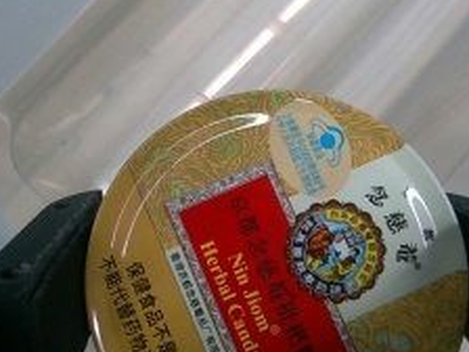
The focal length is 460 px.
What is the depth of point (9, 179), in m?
0.22
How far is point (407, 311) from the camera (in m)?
0.08
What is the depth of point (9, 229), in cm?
21.2
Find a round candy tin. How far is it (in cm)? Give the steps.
Position in the image: (279, 279)
Opposite edges: (88, 266), (465, 266)
Apparent size = 465 − 88 = 377 px
True size ≈ 6.7 cm
Depth = focal length × true size ÷ apparent size = 460 × 6.7 ÷ 377 = 8.2 cm
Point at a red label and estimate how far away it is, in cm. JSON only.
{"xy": [279, 321], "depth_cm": 7.7}
